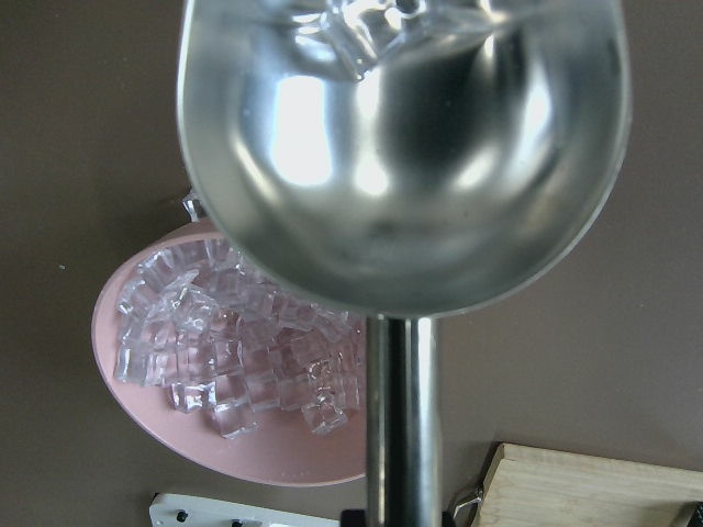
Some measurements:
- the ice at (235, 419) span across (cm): 2.5
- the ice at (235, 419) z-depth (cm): 35.7
